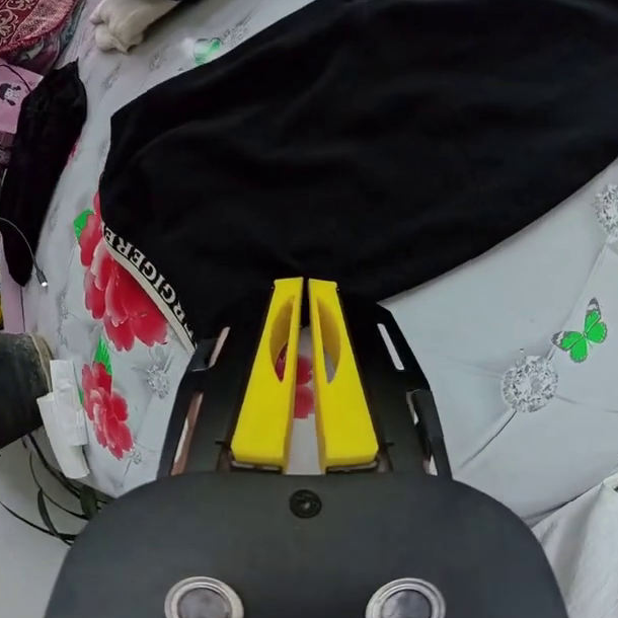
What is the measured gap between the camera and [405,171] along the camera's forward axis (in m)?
0.153

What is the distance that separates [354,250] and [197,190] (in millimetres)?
128

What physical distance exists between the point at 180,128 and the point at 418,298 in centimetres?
21.9

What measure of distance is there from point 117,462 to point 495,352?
0.450 m

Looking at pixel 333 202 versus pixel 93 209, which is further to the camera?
pixel 93 209

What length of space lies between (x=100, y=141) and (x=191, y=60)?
6.76 inches

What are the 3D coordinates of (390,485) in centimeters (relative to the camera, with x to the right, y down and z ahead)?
(1.6, 3.7, 5.1)

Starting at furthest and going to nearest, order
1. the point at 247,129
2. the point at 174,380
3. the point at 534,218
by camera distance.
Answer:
the point at 174,380, the point at 247,129, the point at 534,218

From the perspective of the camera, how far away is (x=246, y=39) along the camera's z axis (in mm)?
187

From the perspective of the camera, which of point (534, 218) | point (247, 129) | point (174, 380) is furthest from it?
point (174, 380)

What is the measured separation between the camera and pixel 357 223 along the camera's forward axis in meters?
0.168

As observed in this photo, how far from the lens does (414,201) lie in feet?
0.505

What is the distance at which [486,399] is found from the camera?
14.7cm

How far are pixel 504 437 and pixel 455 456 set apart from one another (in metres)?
0.033

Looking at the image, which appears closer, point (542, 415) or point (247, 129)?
point (542, 415)

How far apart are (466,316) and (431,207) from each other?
0.068 meters

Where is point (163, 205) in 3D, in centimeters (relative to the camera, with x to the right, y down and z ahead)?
(-11.9, -8.2, 20.4)

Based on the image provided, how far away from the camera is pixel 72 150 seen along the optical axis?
310mm

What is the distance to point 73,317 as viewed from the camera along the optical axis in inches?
12.74

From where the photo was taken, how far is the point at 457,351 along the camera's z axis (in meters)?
0.155

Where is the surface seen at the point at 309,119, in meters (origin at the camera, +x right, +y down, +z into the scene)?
(0.000, -0.127, 0.164)

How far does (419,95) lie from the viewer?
139mm

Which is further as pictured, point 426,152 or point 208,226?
point 208,226
